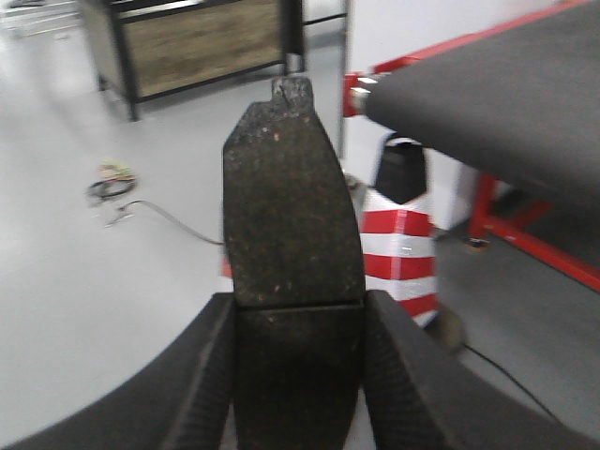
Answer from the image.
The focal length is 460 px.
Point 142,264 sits 1.75 m from the camera.
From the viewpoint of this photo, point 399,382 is 0.08 m away.
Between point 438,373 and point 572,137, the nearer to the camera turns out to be point 438,373.
